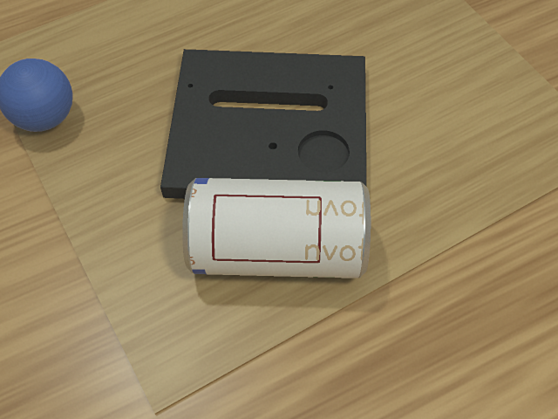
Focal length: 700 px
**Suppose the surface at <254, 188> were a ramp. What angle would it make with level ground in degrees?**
22°.

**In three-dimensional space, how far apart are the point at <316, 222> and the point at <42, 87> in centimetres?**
23.8 centimeters.

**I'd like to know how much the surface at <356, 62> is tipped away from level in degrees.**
0°.

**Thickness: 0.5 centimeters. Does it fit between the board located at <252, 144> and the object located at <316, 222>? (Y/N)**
Y.

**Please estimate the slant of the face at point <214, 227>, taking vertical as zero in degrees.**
59°.

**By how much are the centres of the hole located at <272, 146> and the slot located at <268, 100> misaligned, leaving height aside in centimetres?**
4.6 centimeters.

